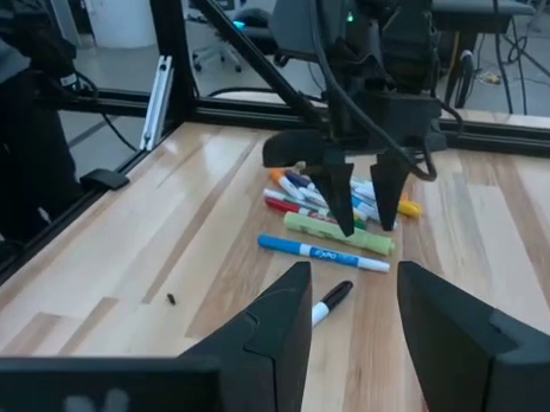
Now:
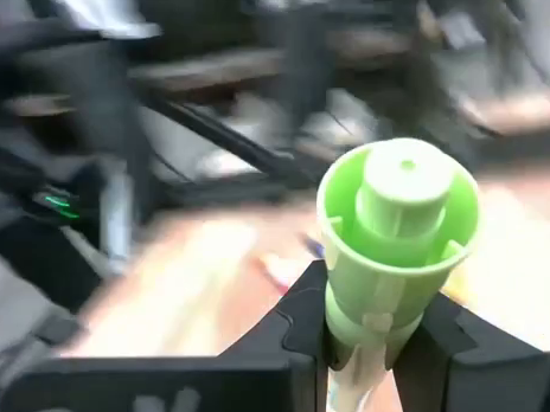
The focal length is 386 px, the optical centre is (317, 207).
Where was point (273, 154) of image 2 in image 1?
[303, 96]
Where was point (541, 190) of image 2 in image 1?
[486, 166]
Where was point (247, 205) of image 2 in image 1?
[268, 131]
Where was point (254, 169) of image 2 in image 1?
[276, 106]
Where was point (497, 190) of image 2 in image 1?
[458, 160]
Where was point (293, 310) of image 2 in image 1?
on the gripper
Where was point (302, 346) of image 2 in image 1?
on the gripper
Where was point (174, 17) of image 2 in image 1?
out of view
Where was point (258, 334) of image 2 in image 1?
on the gripper
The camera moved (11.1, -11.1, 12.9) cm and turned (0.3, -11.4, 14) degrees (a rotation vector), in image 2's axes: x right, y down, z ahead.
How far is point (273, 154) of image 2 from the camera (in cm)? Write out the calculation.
In image 1: (303, 96)
Lens distortion: small
With the camera's turn undone = (303, 96) rotated by (-0.3, 11.4, -14) degrees = (353, 95)
Disparity in x = 353 - 273 = 80 px
Pixels from centre = 353 - 317 = 36 px
Depth = (focal length · move right - pixels from centre · move ahead) / disparity = (386 · 11.1 - 36 · 12.9) / 80 = (4284.6 - 464.4) / 80 = 3820.2 / 80 = 47.8 cm
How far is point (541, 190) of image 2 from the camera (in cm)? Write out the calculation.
In image 1: (486, 166)
Lens distortion: small
With the camera's turn undone = (486, 166) rotated by (-0.3, 11.4, -14) degrees = (569, 109)
Disparity in y = 109 - 190 = -81 px
Pixels from centre = 109 - 207 = -98 px
Depth = (focal length · move down - pixels from centre · move ahead) / disparity = (386 · (-11.1) - (-98) · 12.9) / (-81) = (-4284.6 - (-1264.2)) / (-81) = -3020.4 / (-81) = 37.3 cm
